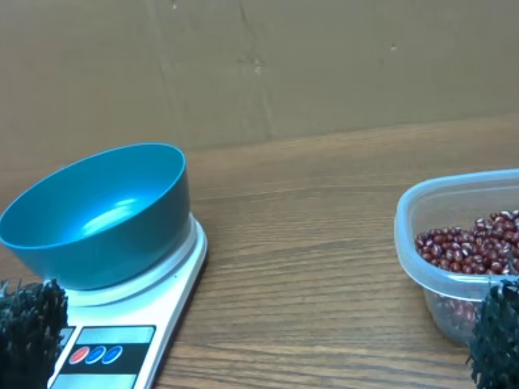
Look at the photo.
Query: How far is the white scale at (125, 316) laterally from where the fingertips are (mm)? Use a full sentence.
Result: The lateral move that lines the hand up with the white scale is 121 mm to the left.
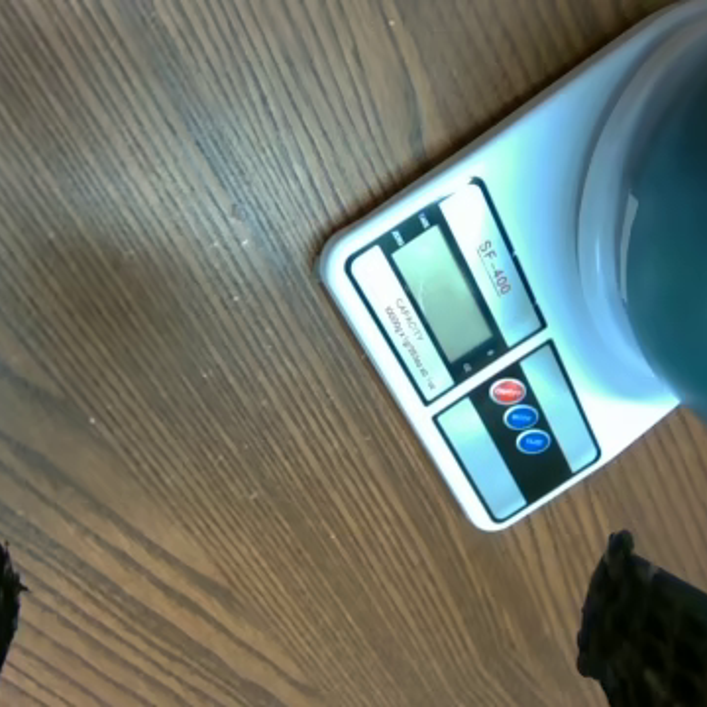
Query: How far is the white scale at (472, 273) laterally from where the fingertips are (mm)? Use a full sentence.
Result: The lateral move that lines the hand up with the white scale is 58 mm to the right.
